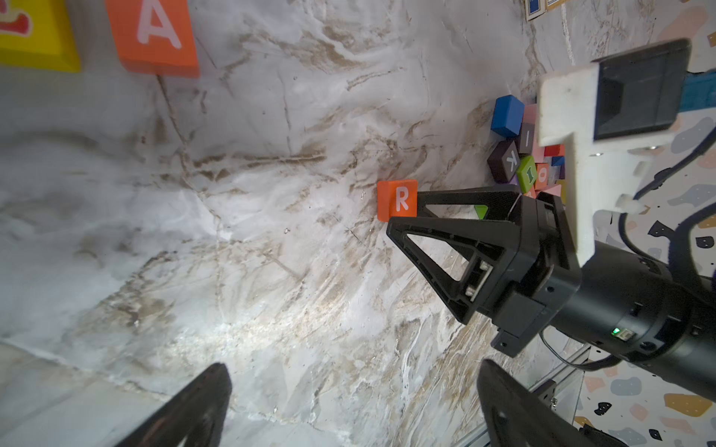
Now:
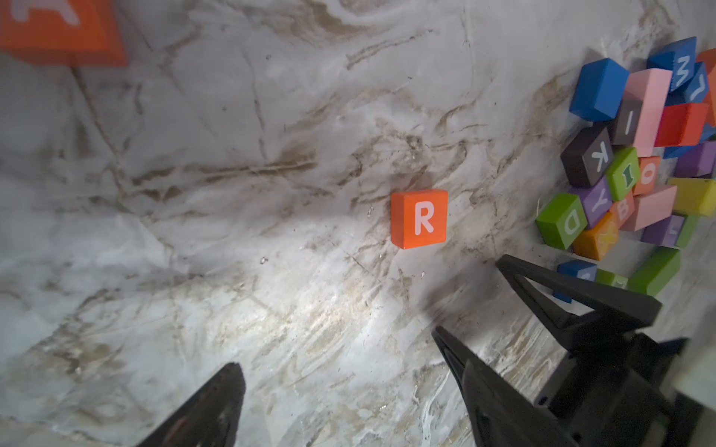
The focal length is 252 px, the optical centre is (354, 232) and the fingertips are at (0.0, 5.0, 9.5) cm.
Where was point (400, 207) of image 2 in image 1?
[385, 190]
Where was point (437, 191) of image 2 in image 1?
[410, 179]
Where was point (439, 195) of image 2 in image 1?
[411, 182]
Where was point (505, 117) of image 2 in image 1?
[450, 130]
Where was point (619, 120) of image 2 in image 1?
[521, 137]
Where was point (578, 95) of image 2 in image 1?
[495, 118]
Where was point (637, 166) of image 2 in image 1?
[535, 168]
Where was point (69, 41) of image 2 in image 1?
[169, 58]
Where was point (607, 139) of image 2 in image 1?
[515, 149]
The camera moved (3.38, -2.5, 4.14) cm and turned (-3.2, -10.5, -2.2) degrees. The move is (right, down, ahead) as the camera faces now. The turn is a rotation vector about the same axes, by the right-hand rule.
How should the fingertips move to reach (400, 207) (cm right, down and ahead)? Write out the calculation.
Same point in image 1: (385, 190)
Lens distortion: small
Corrected for the turn = (385, 190) rotated by (3.2, 10.5, 2.2) degrees = (436, 175)
Shift in x = 436 - 400 = 36 px
Pixels from centre = 436 - 354 = 82 px
Depth = (focal length * move right - pixels from centre * move ahead) / shift = (252 * 3.38 - 82 * 4.14) / 36 = (851.76 - 339.48) / 36 = 512.28 / 36 = 14.2 cm
Right of the camera = (x - centre x) * depth / focal length = (400 - 354) * 14.2 / 252 = 2.6 cm
Down from the camera = (y - centre y) * depth / focal length = (207 - 232) * 14.2 / 252 = -1.4 cm
From the fingertips = (right, down, depth) - fingertips = (2.6, -1.4, 14.2) - (0.0, 5.0, 9.5) = (2.6, -6.4, 4.7) cm
Is that point where the fingertips would close? no
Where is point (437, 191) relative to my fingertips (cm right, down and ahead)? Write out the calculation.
Same point in image 1: (410, 179)
Lens distortion: small
Corrected for the turn = (410, 179) rotated by (3.2, 10.5, 2.2) degrees = (465, 164)
Shift in x = 465 - 437 = 28 px
Pixels from centre = 465 - 354 = 111 px
Depth = (focal length * move right - pixels from centre * move ahead) / shift = (252 * 3.38 - 111 * 4.14) / 28 = (851.76 - 459.54) / 28 = 392.22 / 28 = 14.0 cm
Right of the camera ~ 4.7 cm
Down from the camera ~ -2.1 cm
From the fingertips = (right, down, depth) - fingertips = (4.7, -2.1, 14.0) - (0.0, 5.0, 9.5) = (4.7, -7.1, 4.5) cm
Is that point where the fingertips would close? no
